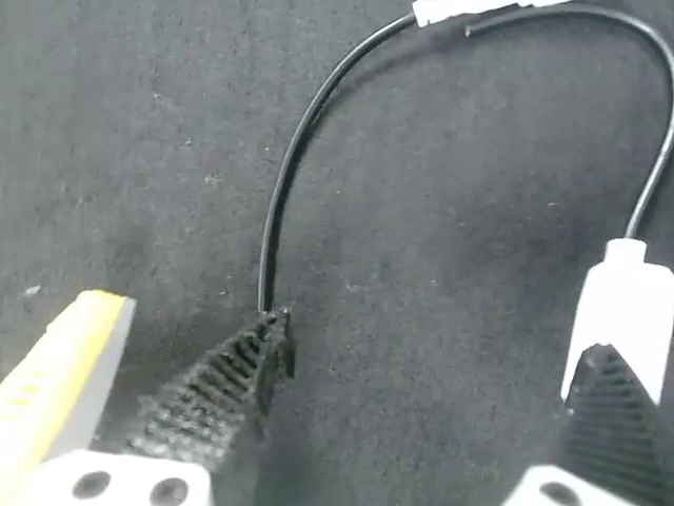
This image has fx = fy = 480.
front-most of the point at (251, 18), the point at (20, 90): The point at (251, 18).
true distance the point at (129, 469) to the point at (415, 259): 4.9 inches.
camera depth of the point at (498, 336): 6.9 inches.
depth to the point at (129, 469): 2.9 inches.
